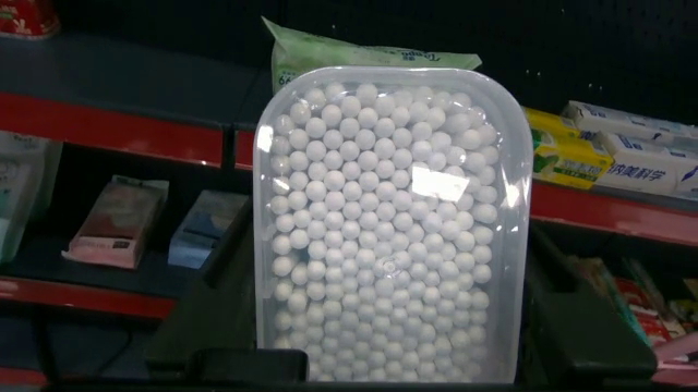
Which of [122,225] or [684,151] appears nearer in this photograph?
[684,151]

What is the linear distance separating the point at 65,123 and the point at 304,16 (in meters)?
0.368

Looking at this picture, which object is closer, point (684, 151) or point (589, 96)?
point (684, 151)

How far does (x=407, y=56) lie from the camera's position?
30.2cm

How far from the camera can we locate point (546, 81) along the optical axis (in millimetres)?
599

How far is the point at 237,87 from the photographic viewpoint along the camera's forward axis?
1.310 feet

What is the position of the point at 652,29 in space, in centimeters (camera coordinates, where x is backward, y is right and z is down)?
(-54.5, 47.9, -26.2)

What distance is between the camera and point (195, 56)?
1.435ft

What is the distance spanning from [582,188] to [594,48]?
1.103ft

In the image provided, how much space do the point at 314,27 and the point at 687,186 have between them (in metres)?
0.529

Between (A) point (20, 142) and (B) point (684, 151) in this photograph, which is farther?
(A) point (20, 142)

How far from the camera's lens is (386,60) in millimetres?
301

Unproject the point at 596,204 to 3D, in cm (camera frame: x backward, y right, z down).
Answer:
(-38.2, 27.4, 0.7)

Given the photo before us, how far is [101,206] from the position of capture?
710 mm

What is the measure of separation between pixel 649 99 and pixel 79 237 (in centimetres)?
106.8

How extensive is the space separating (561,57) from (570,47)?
0.019 metres

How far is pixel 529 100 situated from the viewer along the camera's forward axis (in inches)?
22.61

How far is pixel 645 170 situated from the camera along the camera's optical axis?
0.369 meters

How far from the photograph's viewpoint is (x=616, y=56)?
0.573 metres

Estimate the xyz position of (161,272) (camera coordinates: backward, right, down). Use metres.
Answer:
(-0.678, -0.350, 0.144)

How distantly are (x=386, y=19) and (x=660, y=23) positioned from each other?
0.420 metres
